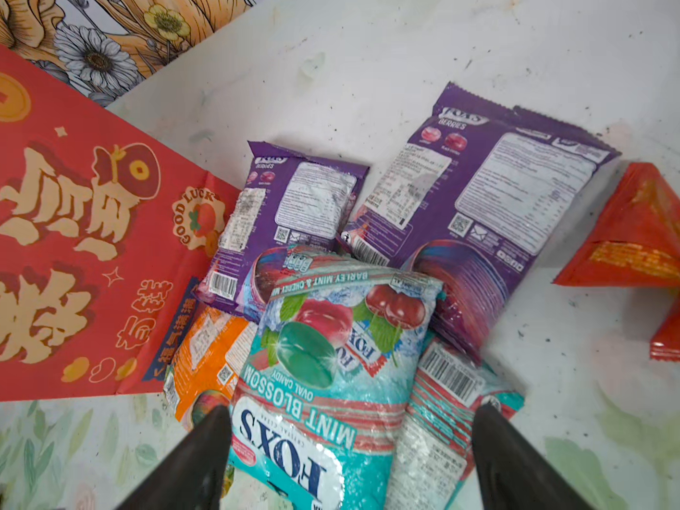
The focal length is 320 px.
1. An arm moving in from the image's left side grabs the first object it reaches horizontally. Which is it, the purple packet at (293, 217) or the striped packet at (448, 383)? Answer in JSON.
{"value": "the purple packet"}
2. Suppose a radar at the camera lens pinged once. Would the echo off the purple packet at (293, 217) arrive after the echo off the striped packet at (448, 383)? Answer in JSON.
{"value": "yes"}
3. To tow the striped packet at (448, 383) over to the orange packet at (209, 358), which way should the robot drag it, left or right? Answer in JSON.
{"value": "left"}
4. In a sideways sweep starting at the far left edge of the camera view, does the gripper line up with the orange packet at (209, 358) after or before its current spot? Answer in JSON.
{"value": "before"}
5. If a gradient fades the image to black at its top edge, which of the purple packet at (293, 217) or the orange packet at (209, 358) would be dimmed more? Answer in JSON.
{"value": "the purple packet"}
